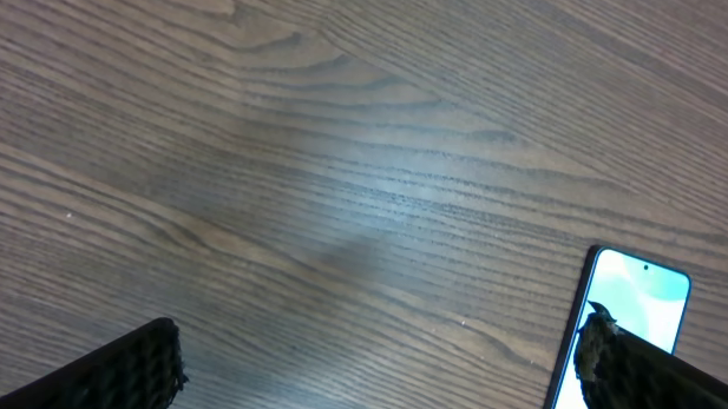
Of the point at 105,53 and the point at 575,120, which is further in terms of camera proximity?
the point at 575,120

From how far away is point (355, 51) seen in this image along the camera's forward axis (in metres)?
0.231

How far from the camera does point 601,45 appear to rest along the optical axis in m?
0.257

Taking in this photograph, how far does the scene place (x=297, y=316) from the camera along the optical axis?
0.224 m

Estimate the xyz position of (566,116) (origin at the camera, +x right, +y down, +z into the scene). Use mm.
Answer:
(135, -59, 252)

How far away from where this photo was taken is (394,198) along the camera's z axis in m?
0.233

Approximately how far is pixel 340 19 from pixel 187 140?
11.5cm

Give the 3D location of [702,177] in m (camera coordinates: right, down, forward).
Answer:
(0.241, -0.019, 0.268)

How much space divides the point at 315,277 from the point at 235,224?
0.181ft

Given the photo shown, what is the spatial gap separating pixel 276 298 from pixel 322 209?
0.058 meters

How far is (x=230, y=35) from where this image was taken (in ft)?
0.720

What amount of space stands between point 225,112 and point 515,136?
0.585ft

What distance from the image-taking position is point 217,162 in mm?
218

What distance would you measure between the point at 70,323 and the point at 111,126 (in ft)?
0.356

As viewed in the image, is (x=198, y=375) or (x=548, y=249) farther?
(x=548, y=249)

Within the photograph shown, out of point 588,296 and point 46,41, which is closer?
point 46,41

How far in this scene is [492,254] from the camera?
0.796 ft

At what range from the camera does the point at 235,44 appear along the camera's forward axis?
0.721ft

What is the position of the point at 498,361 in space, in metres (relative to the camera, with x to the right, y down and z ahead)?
(0.086, 0.100, 0.243)

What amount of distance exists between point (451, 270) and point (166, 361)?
0.592 ft

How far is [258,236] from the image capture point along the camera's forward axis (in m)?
0.221
